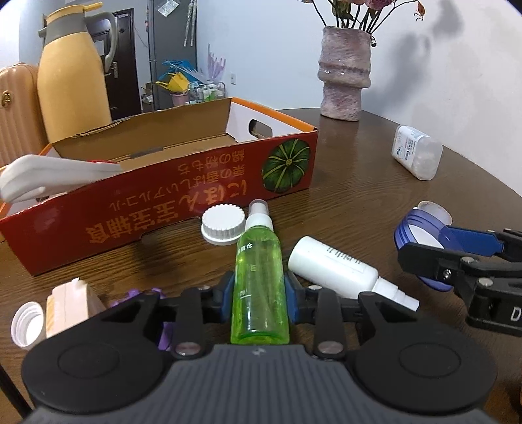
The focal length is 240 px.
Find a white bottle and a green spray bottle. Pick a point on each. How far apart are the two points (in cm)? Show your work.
White bottle: at (336, 272), depth ≈ 14.7 cm
Green spray bottle: at (259, 271), depth ≈ 13.3 cm
Gap in the image plane ≈ 4.9 cm
Depth gap = 14.7 - 13.3 = 1.4 cm
Straight-line distance = √(gap in the image plane² + depth gap²) = √(4.9² + 1.4²) = 5.1 cm
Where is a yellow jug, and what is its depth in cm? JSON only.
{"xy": [72, 78], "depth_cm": 26.5}
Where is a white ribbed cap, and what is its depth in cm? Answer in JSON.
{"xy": [222, 224], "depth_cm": 20.2}
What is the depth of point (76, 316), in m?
0.098
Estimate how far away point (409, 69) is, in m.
0.501
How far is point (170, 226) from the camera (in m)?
0.221
